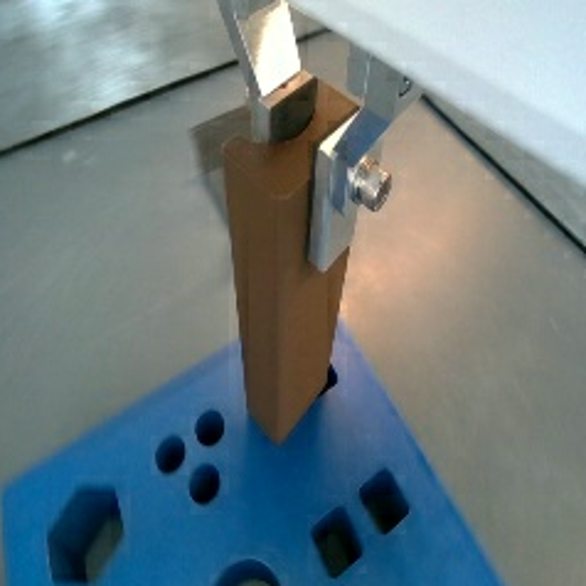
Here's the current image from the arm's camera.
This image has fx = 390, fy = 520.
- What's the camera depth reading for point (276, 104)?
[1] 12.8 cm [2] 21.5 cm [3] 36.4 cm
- 1
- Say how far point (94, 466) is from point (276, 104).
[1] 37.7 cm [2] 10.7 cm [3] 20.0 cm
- 3
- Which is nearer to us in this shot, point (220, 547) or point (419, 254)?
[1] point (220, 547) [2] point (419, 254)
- 1
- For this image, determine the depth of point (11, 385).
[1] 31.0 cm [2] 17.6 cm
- 1
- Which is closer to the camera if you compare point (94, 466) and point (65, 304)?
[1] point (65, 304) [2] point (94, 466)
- 2
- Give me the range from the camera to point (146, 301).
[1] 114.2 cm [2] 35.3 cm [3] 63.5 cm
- 2
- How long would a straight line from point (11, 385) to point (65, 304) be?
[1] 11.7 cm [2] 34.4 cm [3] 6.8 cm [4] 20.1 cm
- 3
